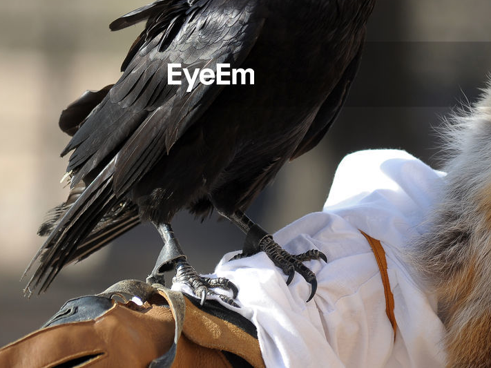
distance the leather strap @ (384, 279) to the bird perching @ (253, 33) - 26.4 centimeters
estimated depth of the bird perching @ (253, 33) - 97.9 centimeters
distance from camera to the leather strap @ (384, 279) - 86.6 centimeters
